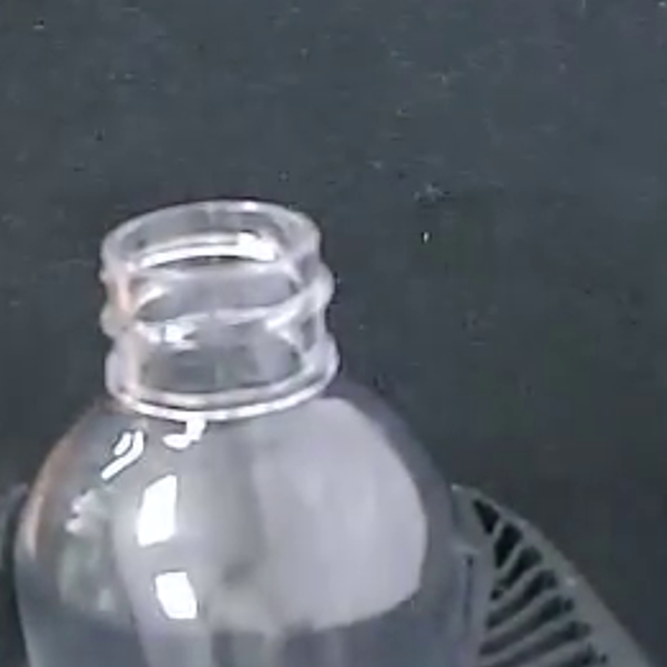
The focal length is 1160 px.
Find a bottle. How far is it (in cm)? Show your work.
Pixel: (238, 560)
Opposite edges: (21, 605), (463, 605)
Span in pixels = 463 - 21 = 442 px
Actual span ≈ 4.3 cm
Depth = focal length × actual span / span in pixels = 1160 × 4.3 / 442 = 11.3 cm
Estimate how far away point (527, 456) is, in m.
0.222
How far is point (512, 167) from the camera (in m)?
0.249
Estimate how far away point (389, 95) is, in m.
0.259
